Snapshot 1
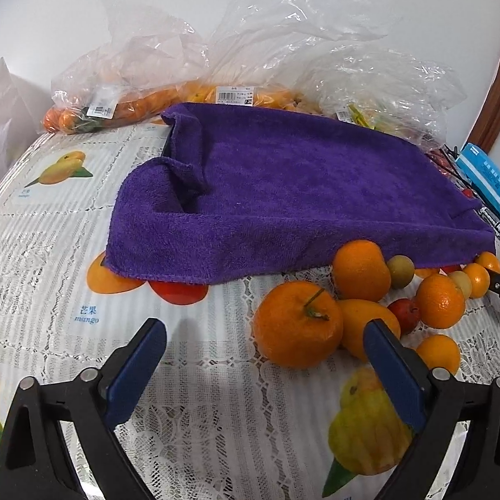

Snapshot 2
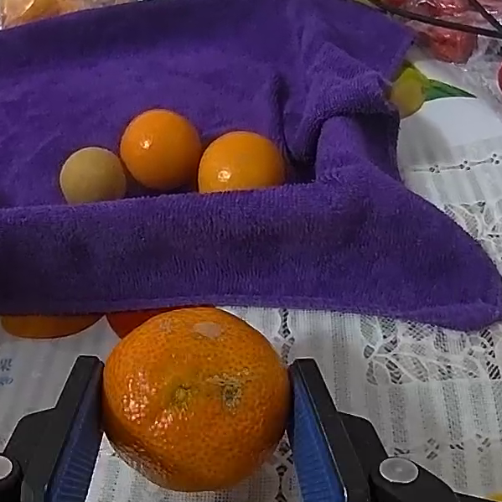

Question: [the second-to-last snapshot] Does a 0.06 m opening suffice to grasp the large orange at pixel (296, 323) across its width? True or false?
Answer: true

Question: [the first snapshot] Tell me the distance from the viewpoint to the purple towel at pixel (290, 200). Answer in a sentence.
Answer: Measured from the camera, the purple towel at pixel (290, 200) is 0.208 m away.

